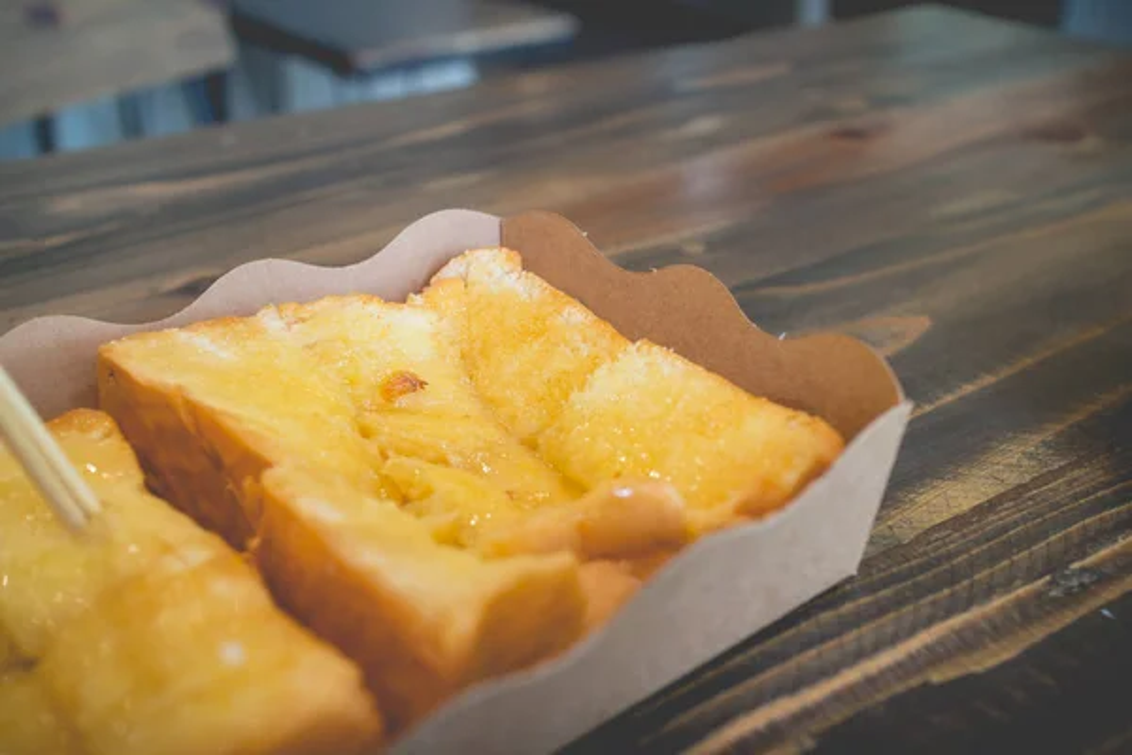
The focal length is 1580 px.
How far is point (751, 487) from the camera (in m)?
0.258
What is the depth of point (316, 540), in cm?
23.6
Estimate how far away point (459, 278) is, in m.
0.333
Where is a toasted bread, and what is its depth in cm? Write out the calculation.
Location: (449, 465)
Opposite edges: (127, 431), (800, 487)
Size in the image = sqrt((800 - 127)^2 + (487 - 431)^2) = 675 px
Real size ≈ 11.5 cm
Distance from the camera = focal length * real size / size in the image = 1580 * 11.5 / 675 = 26.9 cm
